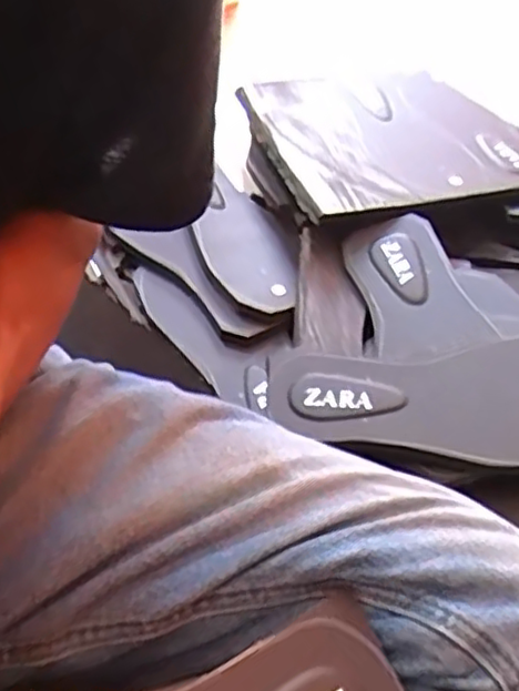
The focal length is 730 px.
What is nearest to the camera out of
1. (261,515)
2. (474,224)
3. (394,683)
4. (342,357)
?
(394,683)

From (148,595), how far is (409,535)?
0.123m

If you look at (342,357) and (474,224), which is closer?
(342,357)

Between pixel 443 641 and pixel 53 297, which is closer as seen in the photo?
pixel 443 641

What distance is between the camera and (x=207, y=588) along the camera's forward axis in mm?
332

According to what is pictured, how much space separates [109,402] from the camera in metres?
0.408

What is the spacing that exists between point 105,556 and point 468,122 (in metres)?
0.579

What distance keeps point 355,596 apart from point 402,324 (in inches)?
10.49

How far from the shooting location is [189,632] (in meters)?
0.344

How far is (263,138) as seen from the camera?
2.338 ft

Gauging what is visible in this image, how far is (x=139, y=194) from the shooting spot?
353mm

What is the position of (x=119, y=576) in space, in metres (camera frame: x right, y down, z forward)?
(-0.065, 0.106, 0.343)

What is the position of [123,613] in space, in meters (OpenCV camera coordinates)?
(-0.061, 0.121, 0.336)

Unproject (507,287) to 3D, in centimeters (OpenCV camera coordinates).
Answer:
(20.3, -4.7, 58.8)

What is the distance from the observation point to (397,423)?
0.482 metres

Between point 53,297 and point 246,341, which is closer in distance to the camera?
point 53,297

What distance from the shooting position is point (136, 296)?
2.060ft

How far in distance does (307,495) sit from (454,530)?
7.1cm

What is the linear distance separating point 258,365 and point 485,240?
26.0cm

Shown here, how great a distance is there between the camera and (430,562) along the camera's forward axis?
12.85 inches

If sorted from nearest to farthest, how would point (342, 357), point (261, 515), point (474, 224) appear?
point (261, 515) → point (342, 357) → point (474, 224)

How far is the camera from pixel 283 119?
731 mm

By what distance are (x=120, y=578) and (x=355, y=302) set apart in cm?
31.7
